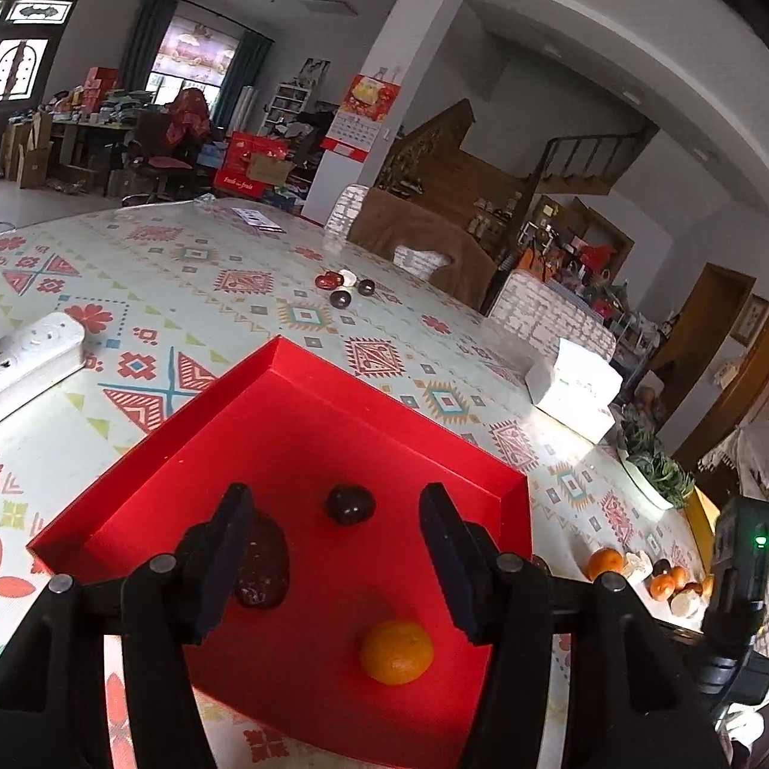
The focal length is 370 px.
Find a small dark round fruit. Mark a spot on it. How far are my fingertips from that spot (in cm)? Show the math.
Where the fingertips would meet: at (336, 490), depth ≈ 13.1 cm
Small dark round fruit: at (351, 504), depth ≈ 20.4 cm
Forward = object depth - fingertip depth = 20.4 - 13.1 = 7.3 cm
Right of the fingertips ≈ 0.8 cm
Down from the fingertips ≈ 2.8 cm
Distance = sqrt(forward^2 + right^2 + down^2) = sqrt(7.3^2 + 0.8^2 + 2.8^2) = 7.9 cm
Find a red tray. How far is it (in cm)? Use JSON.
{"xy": [195, 422], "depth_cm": 21.3}
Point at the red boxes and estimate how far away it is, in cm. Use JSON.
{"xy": [238, 157], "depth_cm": 225.1}
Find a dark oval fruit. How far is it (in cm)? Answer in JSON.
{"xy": [262, 563], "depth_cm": 15.2}
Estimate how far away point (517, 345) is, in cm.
68.4
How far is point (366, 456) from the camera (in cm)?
26.8
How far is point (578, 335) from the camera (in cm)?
87.7
